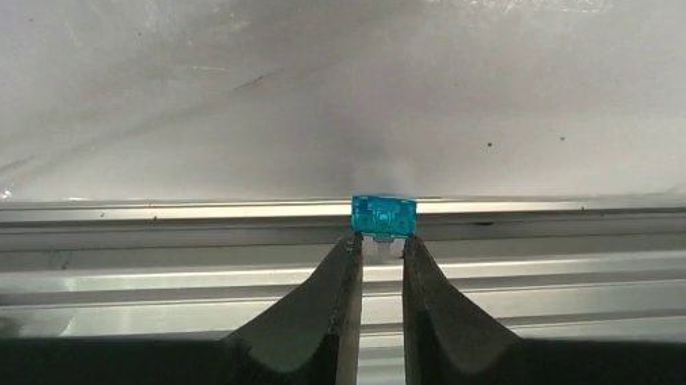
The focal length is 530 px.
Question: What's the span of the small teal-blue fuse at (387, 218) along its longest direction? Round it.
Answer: 2 cm

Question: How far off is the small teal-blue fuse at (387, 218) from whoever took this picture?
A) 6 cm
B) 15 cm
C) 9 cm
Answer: B)

